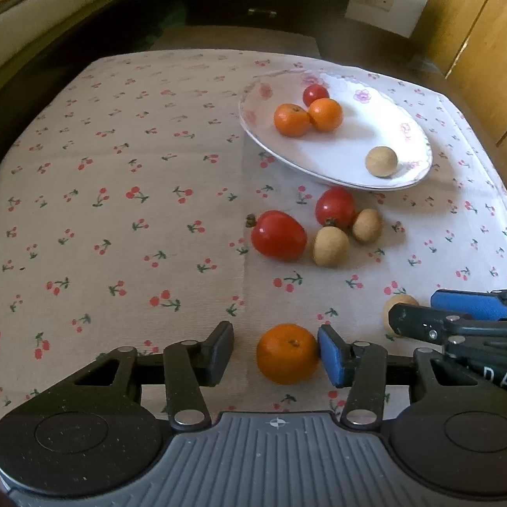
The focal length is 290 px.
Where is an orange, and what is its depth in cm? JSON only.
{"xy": [287, 353], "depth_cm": 13.5}
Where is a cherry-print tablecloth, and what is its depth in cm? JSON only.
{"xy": [102, 218], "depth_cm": 18.4}
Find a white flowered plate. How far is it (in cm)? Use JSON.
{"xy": [414, 129], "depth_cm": 25.2}
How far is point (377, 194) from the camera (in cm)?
23.6
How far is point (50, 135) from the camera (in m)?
0.21
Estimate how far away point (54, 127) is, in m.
0.21
